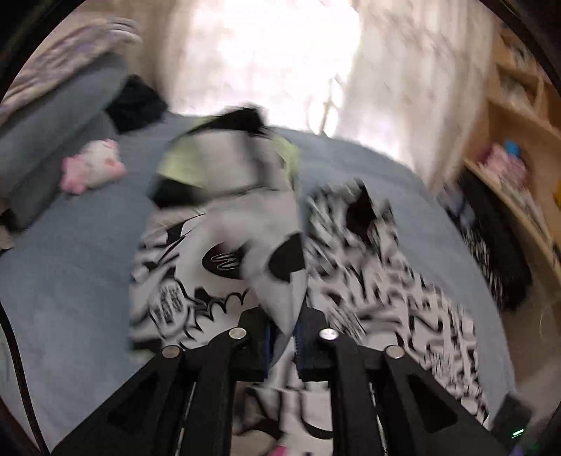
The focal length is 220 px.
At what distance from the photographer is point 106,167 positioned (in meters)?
0.441

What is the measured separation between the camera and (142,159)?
595 millimetres

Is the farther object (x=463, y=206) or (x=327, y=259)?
(x=463, y=206)

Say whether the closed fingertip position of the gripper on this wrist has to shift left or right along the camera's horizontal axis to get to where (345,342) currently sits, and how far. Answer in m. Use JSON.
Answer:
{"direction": "right", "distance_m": 0.026}

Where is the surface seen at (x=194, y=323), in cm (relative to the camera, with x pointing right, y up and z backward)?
(-12.3, -12.4, -28.0)

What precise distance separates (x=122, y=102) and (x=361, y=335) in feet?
4.196

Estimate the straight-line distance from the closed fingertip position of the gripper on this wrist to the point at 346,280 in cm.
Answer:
30.0

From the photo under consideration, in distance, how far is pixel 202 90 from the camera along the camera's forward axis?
0.914 metres

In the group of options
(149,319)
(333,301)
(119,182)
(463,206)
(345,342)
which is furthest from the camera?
(463,206)

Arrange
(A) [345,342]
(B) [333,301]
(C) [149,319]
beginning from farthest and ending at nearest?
(B) [333,301] > (C) [149,319] > (A) [345,342]

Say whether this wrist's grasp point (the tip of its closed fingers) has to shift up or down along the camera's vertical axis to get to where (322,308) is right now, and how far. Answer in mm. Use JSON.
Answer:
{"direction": "down", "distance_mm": 83}

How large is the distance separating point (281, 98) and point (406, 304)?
1081 millimetres

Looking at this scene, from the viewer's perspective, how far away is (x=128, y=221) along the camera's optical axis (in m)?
0.401

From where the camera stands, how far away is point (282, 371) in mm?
261

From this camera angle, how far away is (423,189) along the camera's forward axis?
2.765ft

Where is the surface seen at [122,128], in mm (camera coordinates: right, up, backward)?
(-742, 518, -718)

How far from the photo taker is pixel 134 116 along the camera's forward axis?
0.751 m

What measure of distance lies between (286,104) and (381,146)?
0.586 metres

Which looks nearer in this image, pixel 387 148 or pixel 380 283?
pixel 380 283

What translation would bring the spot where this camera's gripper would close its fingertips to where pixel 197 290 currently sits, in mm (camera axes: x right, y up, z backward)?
(-126, -46, -182)

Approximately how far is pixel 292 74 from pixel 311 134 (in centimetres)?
34.8

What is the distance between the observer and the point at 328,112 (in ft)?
3.310

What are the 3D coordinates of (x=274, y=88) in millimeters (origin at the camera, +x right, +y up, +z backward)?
(-29, 779, -926)

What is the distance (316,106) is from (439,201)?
95.8cm

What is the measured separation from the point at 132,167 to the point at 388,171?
1.033 meters

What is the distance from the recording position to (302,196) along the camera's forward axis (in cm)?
56.8

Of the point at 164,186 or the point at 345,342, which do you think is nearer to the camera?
the point at 345,342
